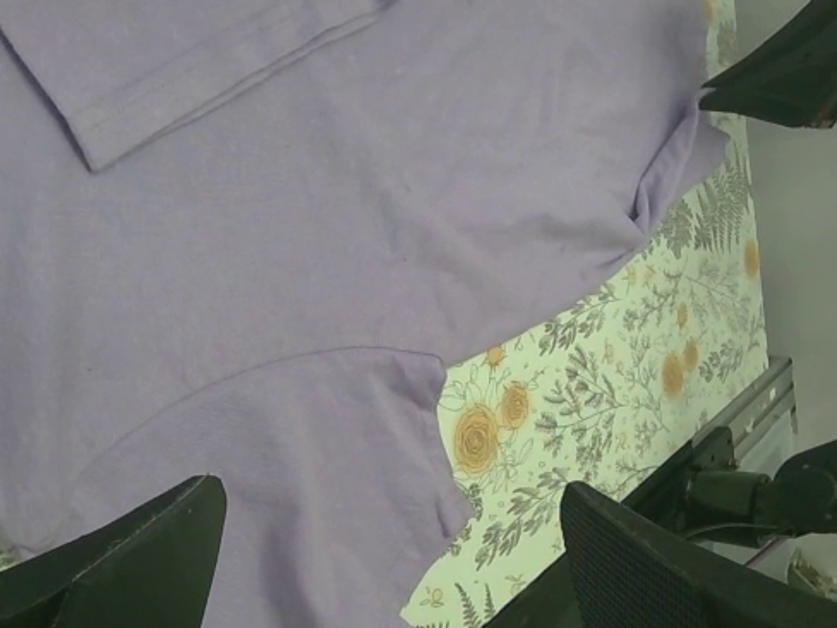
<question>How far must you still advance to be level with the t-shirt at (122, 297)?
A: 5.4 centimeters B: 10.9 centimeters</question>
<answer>B</answer>
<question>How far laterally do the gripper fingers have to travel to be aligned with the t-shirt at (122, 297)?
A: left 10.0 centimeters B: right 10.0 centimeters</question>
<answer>A</answer>
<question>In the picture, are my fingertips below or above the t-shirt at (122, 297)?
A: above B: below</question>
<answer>B</answer>
